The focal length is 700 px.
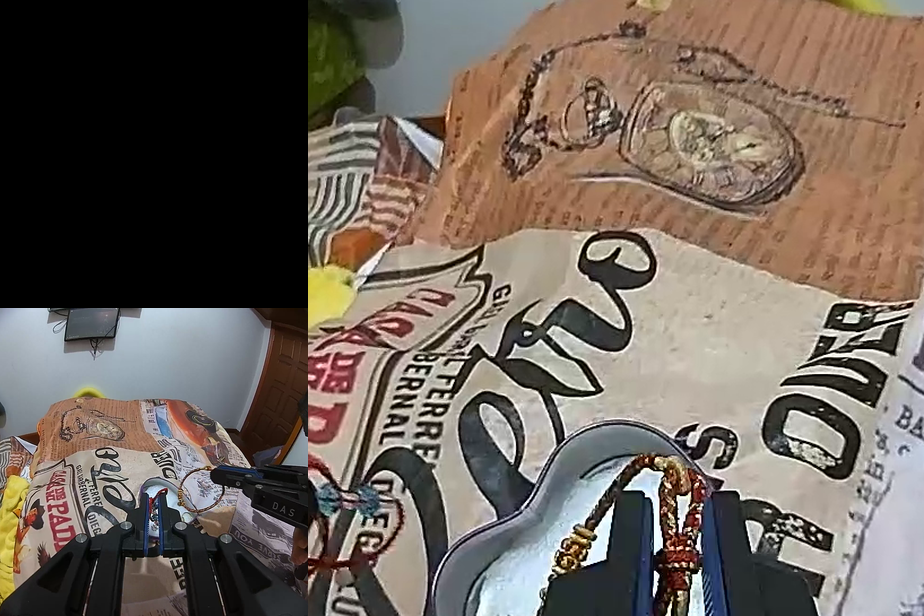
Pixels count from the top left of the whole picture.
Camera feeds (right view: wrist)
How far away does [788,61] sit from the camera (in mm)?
547

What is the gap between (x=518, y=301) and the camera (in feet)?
1.245

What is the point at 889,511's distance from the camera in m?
0.239

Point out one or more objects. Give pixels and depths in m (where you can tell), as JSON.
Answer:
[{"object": "heart-shaped tin", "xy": [517, 557], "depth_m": 0.225}, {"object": "gold-and-red bracelet", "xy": [673, 552]}]

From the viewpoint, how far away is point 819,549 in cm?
22.7

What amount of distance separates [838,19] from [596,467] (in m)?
0.494

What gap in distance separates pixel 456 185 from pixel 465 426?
0.833ft

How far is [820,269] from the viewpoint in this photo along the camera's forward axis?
356 millimetres

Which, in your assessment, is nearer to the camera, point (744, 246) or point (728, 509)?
point (728, 509)

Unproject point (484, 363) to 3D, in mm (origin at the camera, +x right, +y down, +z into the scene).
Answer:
(-59, 24, 308)

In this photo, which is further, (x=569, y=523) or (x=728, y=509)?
(x=569, y=523)

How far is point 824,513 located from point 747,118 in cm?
33.8

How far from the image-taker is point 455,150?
55.4cm

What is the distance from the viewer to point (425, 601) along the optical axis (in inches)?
9.40

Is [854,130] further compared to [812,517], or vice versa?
[854,130]

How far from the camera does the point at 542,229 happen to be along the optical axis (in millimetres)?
407

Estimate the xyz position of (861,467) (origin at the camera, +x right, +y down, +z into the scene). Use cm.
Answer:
(9.3, 6.0, 25.0)

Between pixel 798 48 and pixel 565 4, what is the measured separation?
0.230m
